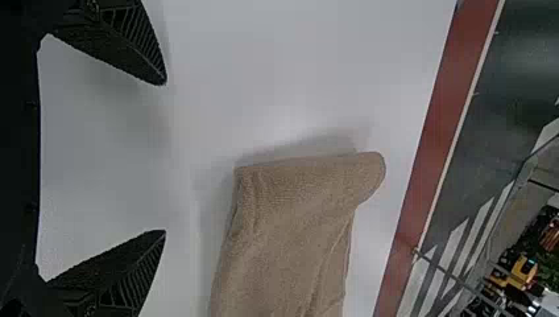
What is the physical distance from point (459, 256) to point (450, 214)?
1711mm

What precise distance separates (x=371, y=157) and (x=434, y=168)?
273.7 centimetres

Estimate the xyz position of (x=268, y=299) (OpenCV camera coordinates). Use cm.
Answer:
(-1.4, 17.3, 34.8)

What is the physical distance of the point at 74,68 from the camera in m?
0.162

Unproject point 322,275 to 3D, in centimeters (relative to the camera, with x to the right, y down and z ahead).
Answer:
(6.3, 17.4, 41.9)

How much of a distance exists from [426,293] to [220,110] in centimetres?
508.7

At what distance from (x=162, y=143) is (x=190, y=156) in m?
0.025

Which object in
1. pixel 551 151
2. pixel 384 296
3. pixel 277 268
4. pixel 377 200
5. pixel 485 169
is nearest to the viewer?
pixel 277 268

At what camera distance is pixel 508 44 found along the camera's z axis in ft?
8.513

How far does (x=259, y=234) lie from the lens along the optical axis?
0.273 metres

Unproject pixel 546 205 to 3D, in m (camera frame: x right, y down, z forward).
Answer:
(7.394, 1.331, 7.840)

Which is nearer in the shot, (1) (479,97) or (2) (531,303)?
(1) (479,97)

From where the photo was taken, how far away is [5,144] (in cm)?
9.0

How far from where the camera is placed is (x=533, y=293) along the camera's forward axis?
7060 mm

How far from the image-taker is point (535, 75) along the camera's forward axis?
350.0cm

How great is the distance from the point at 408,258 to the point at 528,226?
695.0 centimetres

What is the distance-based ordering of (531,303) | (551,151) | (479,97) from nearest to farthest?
(479,97) < (551,151) < (531,303)

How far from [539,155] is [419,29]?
24.017 ft

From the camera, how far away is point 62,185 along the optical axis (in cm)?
18.2

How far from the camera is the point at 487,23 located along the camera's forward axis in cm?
219.4

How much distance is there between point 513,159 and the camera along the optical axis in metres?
4.500

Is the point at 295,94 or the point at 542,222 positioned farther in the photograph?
the point at 542,222

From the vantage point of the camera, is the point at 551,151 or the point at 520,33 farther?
the point at 551,151
